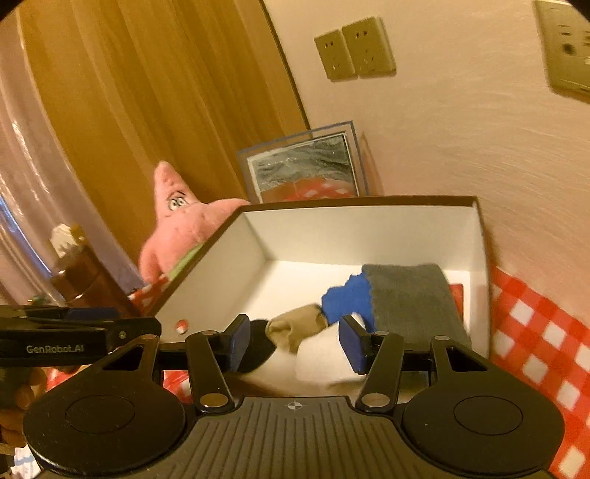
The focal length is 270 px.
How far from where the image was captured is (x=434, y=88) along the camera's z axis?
262mm

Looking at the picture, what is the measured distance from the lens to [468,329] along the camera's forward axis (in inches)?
10.19

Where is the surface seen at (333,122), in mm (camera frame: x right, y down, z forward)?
(81, -268, 508)

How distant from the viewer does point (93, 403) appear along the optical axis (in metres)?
0.045

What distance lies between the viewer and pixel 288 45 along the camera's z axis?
459mm

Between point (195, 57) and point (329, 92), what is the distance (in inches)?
11.04

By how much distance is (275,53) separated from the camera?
1.587 feet

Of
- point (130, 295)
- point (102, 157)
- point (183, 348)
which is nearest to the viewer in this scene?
point (183, 348)

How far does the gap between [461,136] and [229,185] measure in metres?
0.468

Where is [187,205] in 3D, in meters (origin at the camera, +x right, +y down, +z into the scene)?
(-0.191, -0.089, 0.465)

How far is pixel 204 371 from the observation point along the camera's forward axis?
0.227ft

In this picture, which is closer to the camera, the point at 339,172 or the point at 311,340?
the point at 311,340

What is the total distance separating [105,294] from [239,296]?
0.257 metres

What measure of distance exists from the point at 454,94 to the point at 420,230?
0.177 m

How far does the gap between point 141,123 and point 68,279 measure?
32.4 cm

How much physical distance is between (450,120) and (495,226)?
0.487ft

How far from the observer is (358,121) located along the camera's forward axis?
439 millimetres

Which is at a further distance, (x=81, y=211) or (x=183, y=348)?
(x=81, y=211)

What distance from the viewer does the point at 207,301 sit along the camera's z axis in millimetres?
376

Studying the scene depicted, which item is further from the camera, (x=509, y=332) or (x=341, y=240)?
(x=341, y=240)

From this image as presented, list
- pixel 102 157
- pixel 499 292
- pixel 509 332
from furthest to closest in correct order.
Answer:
pixel 102 157
pixel 499 292
pixel 509 332

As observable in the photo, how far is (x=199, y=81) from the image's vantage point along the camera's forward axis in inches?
17.76

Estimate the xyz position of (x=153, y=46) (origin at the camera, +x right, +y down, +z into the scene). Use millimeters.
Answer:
(-274, -409, 372)
